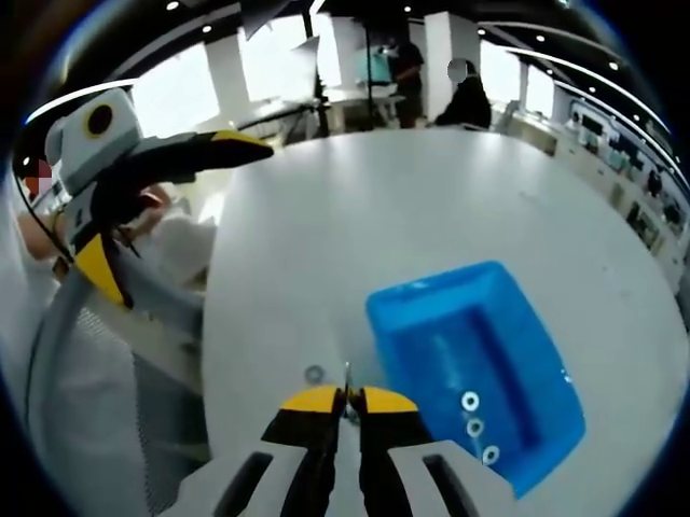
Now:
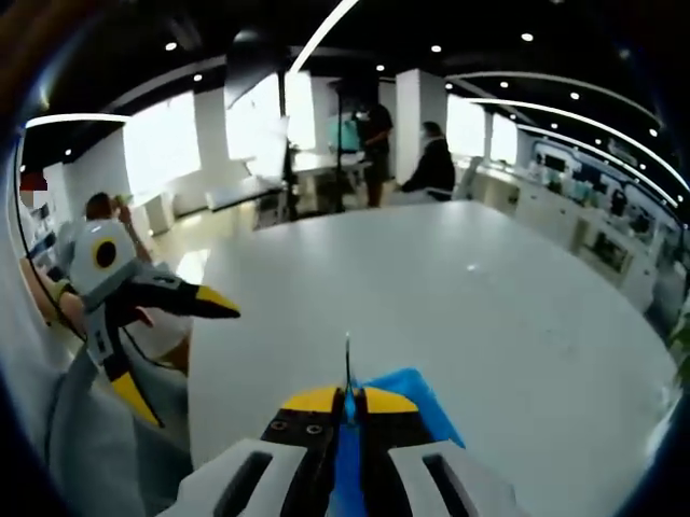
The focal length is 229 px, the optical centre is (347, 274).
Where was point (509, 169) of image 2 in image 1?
[545, 122]
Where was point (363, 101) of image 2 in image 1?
[393, 35]
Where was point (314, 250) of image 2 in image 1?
[350, 159]
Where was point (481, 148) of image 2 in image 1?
[516, 94]
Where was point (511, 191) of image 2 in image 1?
[548, 141]
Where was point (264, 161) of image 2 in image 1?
[290, 89]
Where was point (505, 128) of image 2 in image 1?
[541, 82]
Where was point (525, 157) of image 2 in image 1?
[562, 114]
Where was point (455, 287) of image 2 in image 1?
[509, 203]
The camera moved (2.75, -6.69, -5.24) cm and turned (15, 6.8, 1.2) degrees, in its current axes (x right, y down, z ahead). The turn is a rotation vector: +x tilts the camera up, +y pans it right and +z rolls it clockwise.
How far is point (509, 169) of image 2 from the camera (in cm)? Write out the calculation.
Match in image 1: (545, 122)
Lens distortion: too large to triangulate
Depth: about 341.4 cm
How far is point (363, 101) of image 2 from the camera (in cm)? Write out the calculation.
Match in image 1: (393, 35)
Lens distortion: too large to triangulate
Depth: about 139.0 cm
